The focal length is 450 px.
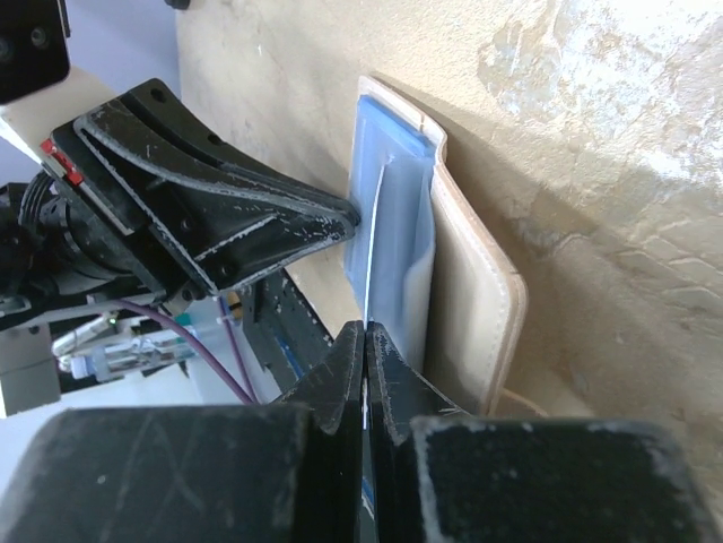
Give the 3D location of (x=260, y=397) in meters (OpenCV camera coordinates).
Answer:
(-0.113, 0.122, 0.455)

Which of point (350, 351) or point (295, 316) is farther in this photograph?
point (295, 316)

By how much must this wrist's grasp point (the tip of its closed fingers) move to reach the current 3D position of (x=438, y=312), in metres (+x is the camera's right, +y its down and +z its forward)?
(0.027, -0.005, 0.019)

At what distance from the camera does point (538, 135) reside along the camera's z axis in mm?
134

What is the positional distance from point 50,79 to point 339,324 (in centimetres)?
18.9

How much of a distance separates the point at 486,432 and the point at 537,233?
0.120 metres

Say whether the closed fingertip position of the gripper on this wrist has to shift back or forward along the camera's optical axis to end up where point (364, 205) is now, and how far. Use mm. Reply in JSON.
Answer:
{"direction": "forward", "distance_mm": 53}

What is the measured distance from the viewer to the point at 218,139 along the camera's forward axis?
0.216 m

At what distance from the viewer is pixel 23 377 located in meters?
1.087

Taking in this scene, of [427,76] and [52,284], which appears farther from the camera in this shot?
[52,284]

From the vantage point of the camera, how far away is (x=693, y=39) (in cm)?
9.7

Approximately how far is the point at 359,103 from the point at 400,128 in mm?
35

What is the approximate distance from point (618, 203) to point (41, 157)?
21.6 centimetres

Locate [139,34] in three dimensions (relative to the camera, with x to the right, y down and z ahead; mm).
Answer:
(-289, -305, 550)

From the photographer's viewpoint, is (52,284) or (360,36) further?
(52,284)

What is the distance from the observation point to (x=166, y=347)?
715 millimetres

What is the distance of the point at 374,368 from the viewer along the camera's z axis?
0.101 m

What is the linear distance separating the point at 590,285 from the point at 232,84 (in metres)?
0.350

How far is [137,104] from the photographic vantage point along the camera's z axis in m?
0.199

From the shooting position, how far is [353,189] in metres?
0.213

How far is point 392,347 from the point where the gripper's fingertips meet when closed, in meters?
0.034

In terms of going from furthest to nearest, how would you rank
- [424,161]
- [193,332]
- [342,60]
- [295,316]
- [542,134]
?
[193,332] → [295,316] → [342,60] → [424,161] → [542,134]

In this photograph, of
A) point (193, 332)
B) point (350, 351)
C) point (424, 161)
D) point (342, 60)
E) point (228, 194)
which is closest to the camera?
point (350, 351)

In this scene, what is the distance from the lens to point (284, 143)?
11.85 inches

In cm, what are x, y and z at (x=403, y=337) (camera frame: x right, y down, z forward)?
(1.3, 2.4, 17.8)

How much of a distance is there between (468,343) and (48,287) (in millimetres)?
245

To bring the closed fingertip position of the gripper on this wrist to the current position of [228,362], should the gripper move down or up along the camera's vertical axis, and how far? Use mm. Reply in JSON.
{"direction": "down", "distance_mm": 86}
